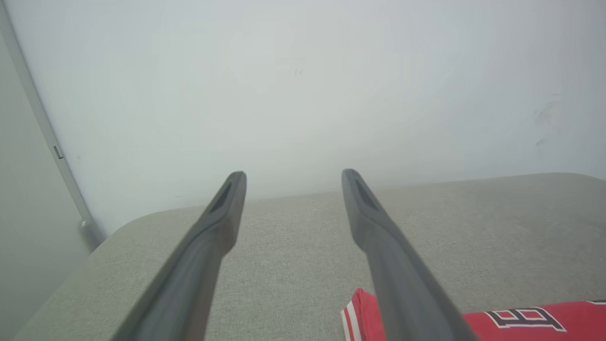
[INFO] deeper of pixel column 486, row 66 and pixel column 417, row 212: pixel column 486, row 66
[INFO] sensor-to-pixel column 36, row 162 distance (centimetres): 57.0
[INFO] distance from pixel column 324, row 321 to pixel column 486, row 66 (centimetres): 74.0
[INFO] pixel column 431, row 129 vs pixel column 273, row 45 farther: pixel column 431, row 129
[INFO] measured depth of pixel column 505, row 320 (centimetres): 24.2
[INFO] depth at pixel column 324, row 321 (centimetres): 26.4
